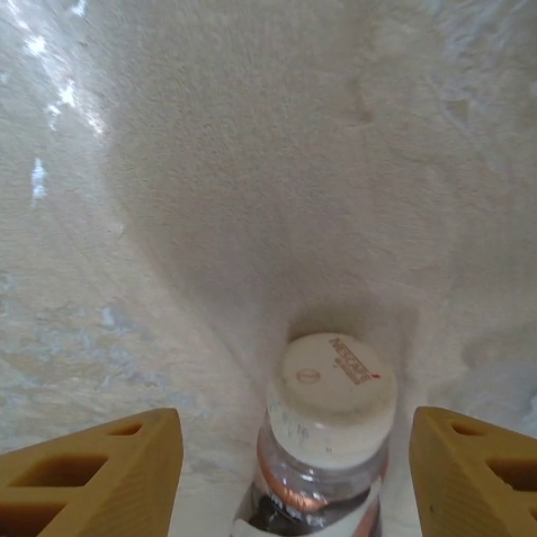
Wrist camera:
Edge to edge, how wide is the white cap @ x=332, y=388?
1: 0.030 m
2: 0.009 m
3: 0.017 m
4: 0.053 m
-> 1
